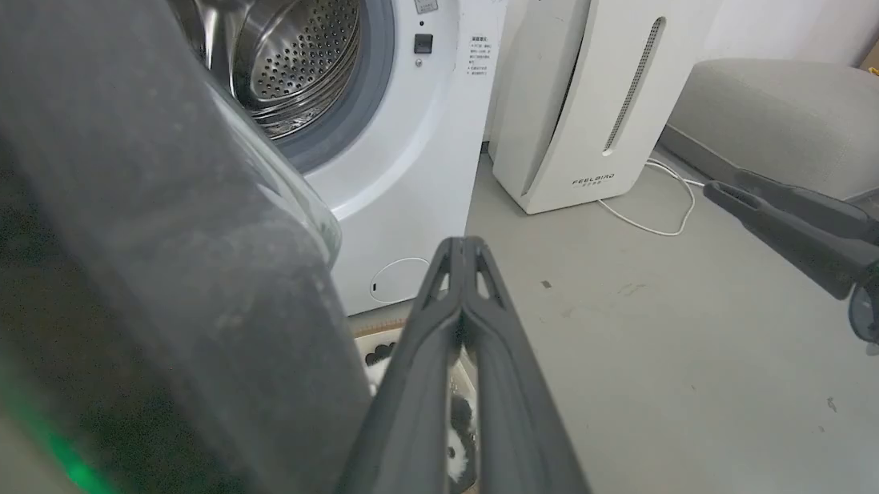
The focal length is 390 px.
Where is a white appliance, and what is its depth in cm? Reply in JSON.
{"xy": [588, 107], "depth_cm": 84.4}
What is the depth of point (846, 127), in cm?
106.7
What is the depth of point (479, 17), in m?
0.453
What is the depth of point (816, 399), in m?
0.711
